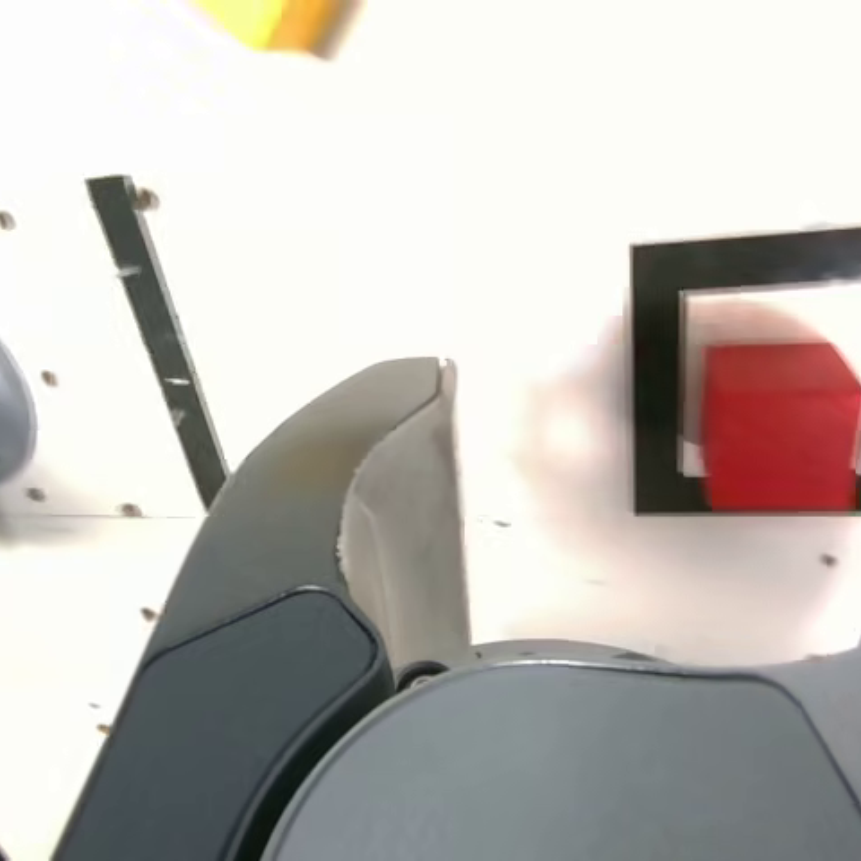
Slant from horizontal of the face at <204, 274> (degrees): 0
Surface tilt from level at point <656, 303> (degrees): 0
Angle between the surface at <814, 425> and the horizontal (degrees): 3
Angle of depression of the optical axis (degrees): 58
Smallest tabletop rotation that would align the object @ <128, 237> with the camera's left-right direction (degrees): 80
